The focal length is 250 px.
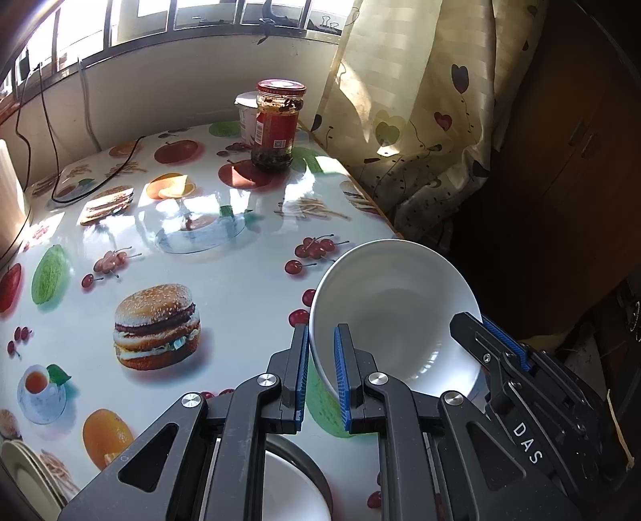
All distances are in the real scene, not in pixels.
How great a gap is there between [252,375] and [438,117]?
0.610 metres

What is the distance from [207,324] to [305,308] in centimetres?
9.3

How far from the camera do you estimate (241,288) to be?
0.229 metres

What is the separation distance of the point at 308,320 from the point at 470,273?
2.685ft

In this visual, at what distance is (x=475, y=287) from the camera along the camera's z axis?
0.801 metres

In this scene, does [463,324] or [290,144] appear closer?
[463,324]

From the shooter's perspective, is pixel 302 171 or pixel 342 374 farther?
pixel 302 171

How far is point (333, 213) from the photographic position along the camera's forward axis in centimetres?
31.7

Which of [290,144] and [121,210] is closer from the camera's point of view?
[121,210]

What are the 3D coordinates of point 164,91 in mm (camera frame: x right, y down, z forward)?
(-313, -361, 327)

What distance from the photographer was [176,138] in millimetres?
368

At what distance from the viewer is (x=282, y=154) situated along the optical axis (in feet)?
1.063

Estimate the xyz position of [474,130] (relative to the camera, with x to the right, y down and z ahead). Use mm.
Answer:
(323, -287, 375)

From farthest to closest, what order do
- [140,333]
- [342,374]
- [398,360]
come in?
[140,333] > [398,360] > [342,374]

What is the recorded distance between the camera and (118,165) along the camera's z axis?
297mm

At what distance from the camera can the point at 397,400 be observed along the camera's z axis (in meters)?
0.066

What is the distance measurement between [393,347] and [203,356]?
153mm

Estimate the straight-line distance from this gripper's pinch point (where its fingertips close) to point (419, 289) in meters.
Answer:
0.076

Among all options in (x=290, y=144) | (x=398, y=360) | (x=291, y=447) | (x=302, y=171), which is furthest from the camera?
(x=302, y=171)

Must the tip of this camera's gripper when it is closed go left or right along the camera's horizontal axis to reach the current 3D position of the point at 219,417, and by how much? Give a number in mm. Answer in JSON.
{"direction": "left", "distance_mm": 31}

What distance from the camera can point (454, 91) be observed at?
353 millimetres

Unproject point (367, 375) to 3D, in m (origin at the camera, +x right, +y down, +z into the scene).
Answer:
(0.017, 0.037, 0.080)

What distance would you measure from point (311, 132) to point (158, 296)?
1.466 feet

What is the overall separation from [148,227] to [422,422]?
0.315 metres

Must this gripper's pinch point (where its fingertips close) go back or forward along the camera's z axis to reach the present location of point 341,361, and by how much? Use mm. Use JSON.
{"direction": "back", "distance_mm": 40}

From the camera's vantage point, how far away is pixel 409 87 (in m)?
0.333

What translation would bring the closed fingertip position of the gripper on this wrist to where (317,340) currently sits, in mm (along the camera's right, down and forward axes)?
(0, 3, -4)
